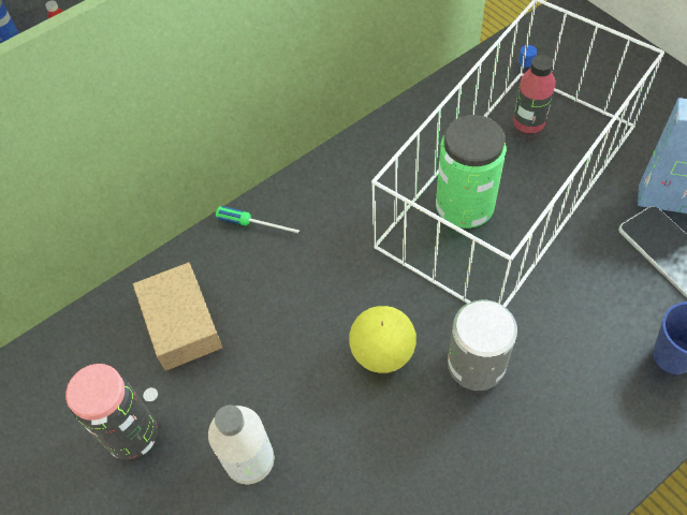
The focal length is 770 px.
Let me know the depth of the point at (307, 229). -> 1.110 metres
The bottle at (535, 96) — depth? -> 1.116 metres
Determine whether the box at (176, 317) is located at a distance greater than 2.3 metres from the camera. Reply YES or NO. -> NO
